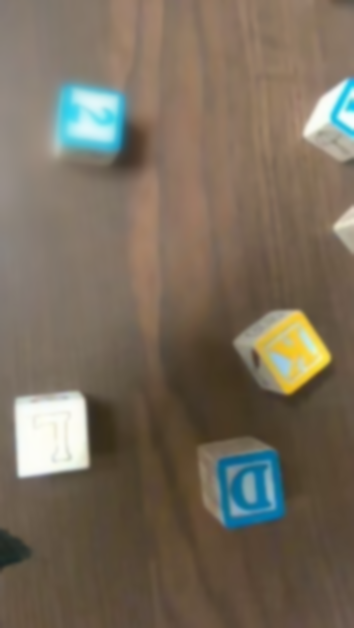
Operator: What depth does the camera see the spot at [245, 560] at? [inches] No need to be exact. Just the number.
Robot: 12
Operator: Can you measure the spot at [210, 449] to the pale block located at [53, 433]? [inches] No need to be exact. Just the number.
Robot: 3
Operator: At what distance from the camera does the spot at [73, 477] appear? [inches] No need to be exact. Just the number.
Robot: 11
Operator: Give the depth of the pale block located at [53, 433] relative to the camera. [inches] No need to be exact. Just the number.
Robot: 10
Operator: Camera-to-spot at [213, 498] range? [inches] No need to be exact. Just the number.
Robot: 11
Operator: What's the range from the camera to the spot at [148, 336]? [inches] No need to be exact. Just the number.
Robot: 12
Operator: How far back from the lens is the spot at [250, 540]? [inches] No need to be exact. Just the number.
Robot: 12
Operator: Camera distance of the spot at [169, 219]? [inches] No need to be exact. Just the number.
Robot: 12
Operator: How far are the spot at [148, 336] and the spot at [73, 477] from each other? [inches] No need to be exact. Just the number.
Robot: 3
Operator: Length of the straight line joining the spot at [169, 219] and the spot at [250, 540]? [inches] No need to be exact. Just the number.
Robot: 7
